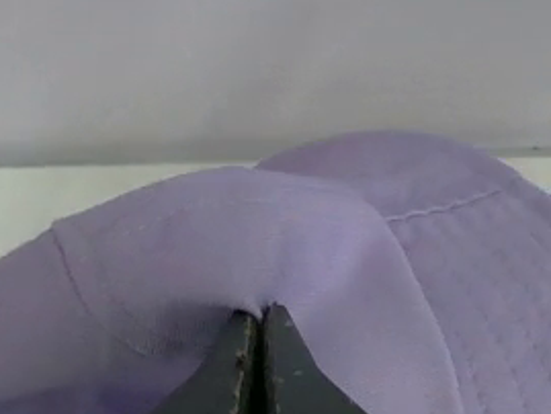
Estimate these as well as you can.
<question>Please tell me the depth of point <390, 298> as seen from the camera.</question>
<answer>Around 16.1cm</answer>
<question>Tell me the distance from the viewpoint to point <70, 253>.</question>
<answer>Around 16.3cm</answer>
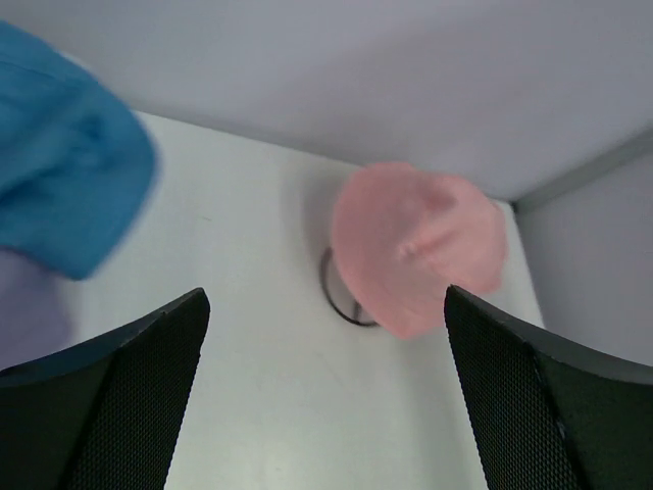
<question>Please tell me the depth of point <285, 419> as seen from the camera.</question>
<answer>Around 49.2cm</answer>
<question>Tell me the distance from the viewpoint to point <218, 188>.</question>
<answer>Around 55.9cm</answer>
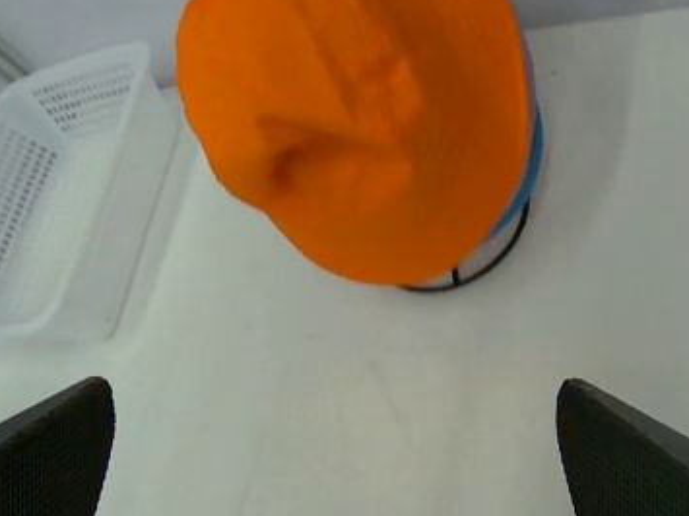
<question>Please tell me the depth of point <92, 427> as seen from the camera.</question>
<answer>Around 13.4cm</answer>
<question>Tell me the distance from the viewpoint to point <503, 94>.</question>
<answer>Around 44.4cm</answer>
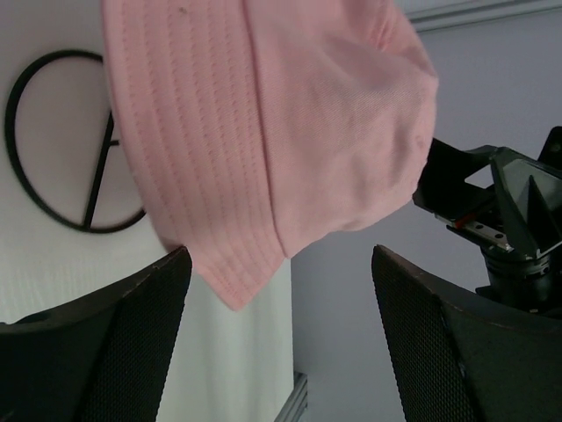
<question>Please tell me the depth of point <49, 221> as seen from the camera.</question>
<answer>Around 23.6cm</answer>
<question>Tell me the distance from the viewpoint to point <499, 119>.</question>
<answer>Around 60.5cm</answer>
